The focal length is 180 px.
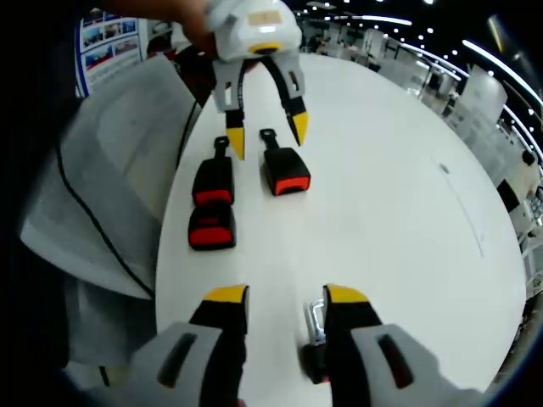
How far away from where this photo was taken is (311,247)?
198 millimetres

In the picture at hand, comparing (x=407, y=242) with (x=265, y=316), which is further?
(x=407, y=242)

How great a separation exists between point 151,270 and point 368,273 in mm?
267

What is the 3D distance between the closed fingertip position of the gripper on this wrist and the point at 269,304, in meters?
0.051

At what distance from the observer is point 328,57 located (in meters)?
1.107

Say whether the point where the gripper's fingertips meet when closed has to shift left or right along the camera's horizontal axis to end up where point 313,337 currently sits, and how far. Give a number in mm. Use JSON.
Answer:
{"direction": "right", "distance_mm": 32}

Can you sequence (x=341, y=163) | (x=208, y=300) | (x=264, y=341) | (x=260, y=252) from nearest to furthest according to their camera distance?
1. (x=208, y=300)
2. (x=264, y=341)
3. (x=260, y=252)
4. (x=341, y=163)

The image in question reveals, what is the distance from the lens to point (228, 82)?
0.155m

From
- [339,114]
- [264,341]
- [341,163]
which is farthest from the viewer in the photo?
[339,114]

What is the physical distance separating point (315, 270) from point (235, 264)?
8.6cm

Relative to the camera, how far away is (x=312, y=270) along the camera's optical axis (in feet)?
0.598

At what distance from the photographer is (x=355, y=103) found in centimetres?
44.5

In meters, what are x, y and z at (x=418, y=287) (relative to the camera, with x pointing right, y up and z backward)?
(0.189, -0.107, -0.166)

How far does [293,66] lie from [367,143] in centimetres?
23.9

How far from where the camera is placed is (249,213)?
21.8 cm

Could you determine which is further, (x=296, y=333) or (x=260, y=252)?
(x=260, y=252)

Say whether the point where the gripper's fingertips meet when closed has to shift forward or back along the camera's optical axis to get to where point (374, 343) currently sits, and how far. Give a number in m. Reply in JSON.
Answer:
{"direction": "back", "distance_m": 0.080}

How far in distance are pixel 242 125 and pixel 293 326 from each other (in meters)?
0.224

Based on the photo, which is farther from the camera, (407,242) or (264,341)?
(407,242)

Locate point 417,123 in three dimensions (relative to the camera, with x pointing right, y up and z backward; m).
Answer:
(0.526, 0.317, -0.461)

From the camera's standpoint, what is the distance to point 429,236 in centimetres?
20.9

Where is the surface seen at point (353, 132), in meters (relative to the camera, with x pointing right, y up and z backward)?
(0.165, 0.163, -0.340)

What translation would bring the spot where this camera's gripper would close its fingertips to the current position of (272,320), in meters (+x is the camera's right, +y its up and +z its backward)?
(-0.008, -0.049, -0.026)

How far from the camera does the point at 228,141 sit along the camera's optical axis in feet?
0.964

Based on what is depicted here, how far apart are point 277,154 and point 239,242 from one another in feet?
0.418

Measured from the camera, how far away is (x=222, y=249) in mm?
190

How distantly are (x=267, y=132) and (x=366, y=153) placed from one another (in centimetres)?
19.0
